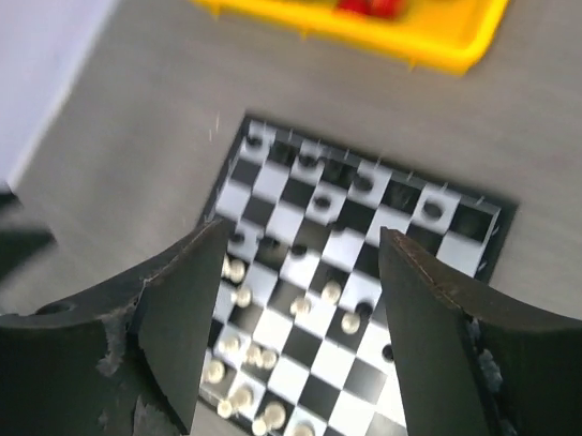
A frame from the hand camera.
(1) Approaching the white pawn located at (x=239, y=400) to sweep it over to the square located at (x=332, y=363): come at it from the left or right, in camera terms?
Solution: Left.
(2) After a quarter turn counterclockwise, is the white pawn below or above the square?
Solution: Below.
